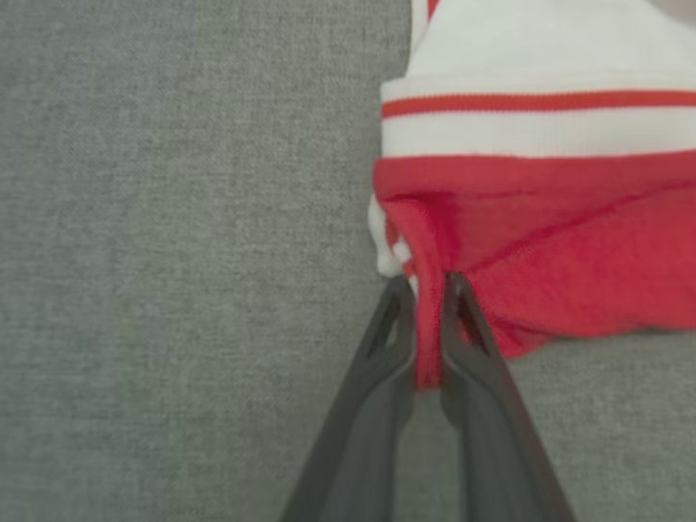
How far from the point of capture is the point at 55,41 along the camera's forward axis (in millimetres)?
136

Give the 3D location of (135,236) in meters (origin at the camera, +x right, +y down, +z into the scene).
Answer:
(-0.050, -0.006, 0.117)

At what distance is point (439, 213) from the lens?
4.07 inches

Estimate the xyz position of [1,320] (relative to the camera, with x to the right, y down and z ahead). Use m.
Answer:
(-0.080, 0.014, 0.116)

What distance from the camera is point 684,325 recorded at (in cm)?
9.7

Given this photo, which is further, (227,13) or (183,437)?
(227,13)

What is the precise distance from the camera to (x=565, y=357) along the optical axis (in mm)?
100

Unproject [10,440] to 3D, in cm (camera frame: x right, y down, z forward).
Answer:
(-7.4, 4.0, 11.0)

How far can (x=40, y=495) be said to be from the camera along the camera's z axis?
10.7cm

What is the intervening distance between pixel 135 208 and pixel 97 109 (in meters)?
0.031

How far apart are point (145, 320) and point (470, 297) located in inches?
2.89

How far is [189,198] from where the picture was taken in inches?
4.62

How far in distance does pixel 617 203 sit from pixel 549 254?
0.021m

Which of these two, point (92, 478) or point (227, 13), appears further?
point (227, 13)

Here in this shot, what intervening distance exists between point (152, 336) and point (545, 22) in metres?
0.124

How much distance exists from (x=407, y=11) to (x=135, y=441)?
126 millimetres

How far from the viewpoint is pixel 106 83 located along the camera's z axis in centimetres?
12.9

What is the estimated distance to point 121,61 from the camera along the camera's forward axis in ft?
0.430

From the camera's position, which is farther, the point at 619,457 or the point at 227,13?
the point at 227,13

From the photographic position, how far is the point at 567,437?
9.5 cm

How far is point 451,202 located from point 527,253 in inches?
0.91
